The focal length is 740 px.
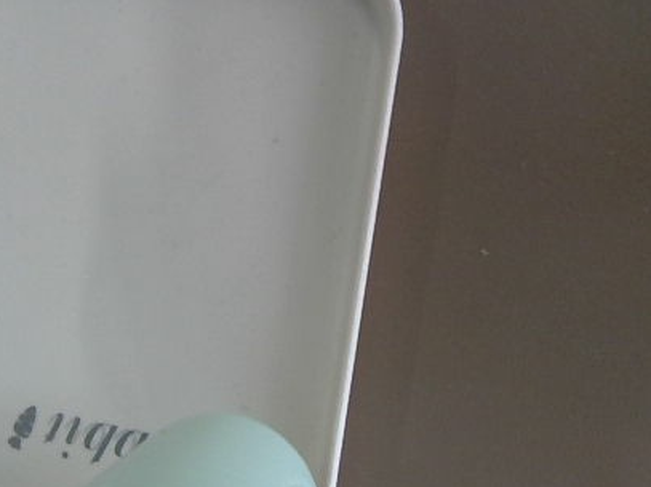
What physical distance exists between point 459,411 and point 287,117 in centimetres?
10.6

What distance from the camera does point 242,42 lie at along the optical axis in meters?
0.237

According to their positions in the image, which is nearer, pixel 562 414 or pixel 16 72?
pixel 562 414

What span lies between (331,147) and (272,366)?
7.2 centimetres

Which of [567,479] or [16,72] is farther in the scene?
[16,72]

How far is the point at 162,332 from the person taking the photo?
0.244 meters

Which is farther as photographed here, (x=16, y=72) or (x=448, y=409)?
(x=16, y=72)

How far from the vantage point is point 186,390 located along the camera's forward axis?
242 mm

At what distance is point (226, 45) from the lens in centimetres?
23.8

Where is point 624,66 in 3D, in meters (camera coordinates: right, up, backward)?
(0.086, 0.051, -0.220)

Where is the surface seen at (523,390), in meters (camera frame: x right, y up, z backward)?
(0.059, -0.044, -0.226)

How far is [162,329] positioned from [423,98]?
113mm

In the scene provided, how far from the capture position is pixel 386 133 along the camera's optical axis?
228 mm

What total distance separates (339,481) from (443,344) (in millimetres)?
55

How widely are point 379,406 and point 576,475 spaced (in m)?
0.060

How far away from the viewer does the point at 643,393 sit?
221 mm

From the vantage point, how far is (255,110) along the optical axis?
237mm

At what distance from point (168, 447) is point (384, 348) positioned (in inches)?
2.84

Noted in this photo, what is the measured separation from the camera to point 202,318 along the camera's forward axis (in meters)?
0.241

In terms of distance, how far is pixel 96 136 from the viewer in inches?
9.70

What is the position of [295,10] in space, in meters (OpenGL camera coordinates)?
(-0.010, 0.074, -0.234)
